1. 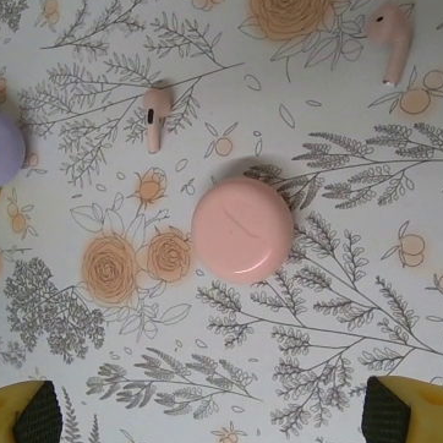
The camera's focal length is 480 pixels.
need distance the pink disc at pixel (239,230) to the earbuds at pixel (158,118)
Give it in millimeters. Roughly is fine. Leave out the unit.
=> 77
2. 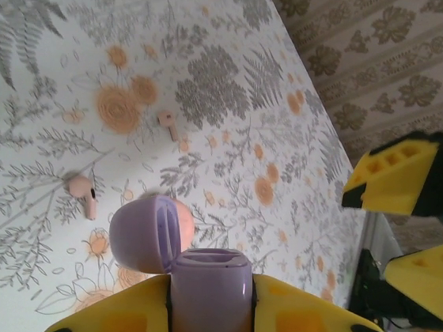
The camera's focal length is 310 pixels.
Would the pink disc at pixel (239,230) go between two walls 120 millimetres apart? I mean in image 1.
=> yes
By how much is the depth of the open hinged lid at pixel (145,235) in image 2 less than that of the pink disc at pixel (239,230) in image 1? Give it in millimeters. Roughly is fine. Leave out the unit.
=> 136
